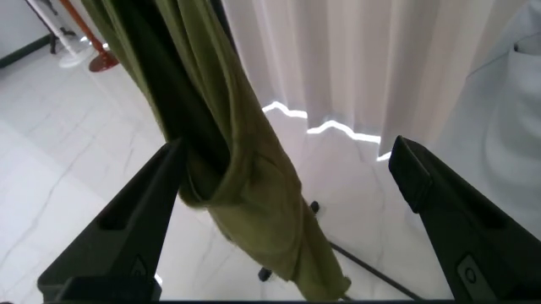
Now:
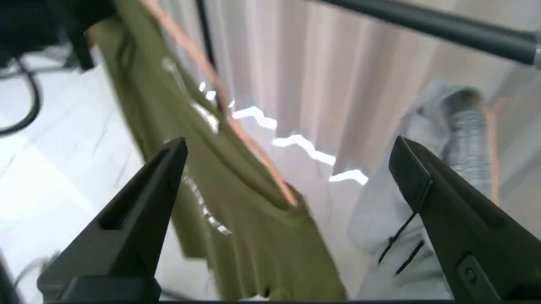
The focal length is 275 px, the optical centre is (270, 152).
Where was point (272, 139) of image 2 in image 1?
[305, 129]
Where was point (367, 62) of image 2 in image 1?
[407, 20]
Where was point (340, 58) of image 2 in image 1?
[372, 23]
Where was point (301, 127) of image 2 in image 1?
[334, 112]
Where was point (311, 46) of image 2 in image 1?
[335, 17]
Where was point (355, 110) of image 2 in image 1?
[398, 79]
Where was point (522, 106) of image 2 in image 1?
out of view
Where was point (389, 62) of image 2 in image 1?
[435, 14]
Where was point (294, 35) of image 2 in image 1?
[314, 8]
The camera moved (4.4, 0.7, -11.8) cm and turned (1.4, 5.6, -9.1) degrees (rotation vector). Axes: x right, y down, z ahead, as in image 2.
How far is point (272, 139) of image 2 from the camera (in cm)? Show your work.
Same point in image 1: (305, 129)
Lens distortion: small
Corrected for the turn = (305, 129) rotated by (-1.4, -5.6, 9.1) degrees = (281, 140)
Parallax in x = 281 − 272 = 9 px, too small to triangulate
Estimated depth ≈ 170.0 cm
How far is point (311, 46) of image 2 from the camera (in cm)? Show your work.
Same point in image 1: (335, 17)
Lens distortion: small
Corrected for the turn = (335, 17) rotated by (-1.4, -5.6, 9.1) degrees = (326, 37)
Parallax in x = 326 − 311 = 15 px
Pixels from centre = 326 − 270 = 56 px
Depth = (focal length × move right − pixels from centre × move ahead) ÷ parallax = (275 × 4.4 − 56 × (-11.8)) ÷ 15 = (1210 − (-660.8)) ÷ 15 = 1870.8 ÷ 15 = 124.7 cm
